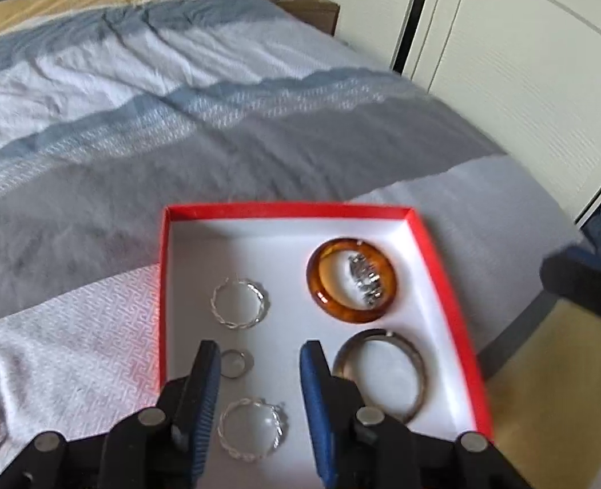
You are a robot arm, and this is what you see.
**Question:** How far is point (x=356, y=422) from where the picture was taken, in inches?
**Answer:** 3.0 inches

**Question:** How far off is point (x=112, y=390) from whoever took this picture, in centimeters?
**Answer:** 18.7 centimeters

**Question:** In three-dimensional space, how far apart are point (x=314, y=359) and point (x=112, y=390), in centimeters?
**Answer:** 15.9 centimeters

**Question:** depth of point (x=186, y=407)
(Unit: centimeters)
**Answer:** 7.9 centimeters

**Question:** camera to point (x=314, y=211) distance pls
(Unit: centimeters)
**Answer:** 27.2 centimeters

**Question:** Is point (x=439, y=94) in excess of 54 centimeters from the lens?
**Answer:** Yes

